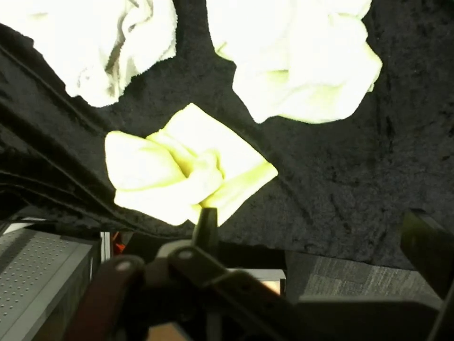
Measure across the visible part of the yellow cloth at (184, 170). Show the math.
True size ≈ 16.4 cm
Endpoints: (115, 195), (252, 147)
Size in the image = √((252 − 115)² + (195 − 147)²) = 145 px
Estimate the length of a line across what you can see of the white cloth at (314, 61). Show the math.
True size ≈ 15.8 cm
Endpoints: (234, 61), (380, 61)
Size in the image = 380 − 234 = 146 px
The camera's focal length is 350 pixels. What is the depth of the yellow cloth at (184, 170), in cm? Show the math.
Distance from the camera = focal length × true size ÷ size in the image = 350 × 16.4 ÷ 145 = 39.6 cm
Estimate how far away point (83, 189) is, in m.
0.447
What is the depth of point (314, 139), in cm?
42.2
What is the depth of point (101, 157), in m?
0.441
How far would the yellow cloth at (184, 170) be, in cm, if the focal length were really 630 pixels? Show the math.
Distance from the camera = focal length × true size ÷ size in the image = 630 × 16.4 ÷ 145 = 71.3 cm
